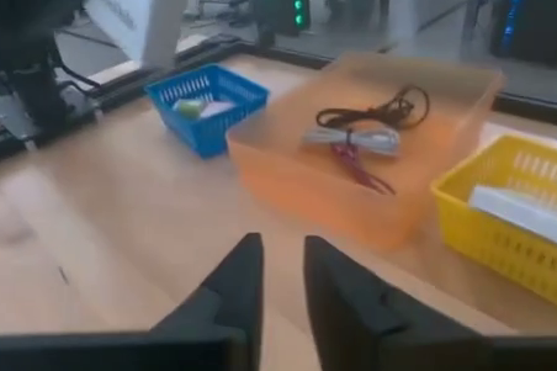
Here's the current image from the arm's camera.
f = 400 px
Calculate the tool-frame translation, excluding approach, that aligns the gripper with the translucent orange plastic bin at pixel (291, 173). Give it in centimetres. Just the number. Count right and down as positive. [2, 5]
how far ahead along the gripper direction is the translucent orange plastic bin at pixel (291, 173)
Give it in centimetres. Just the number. 24
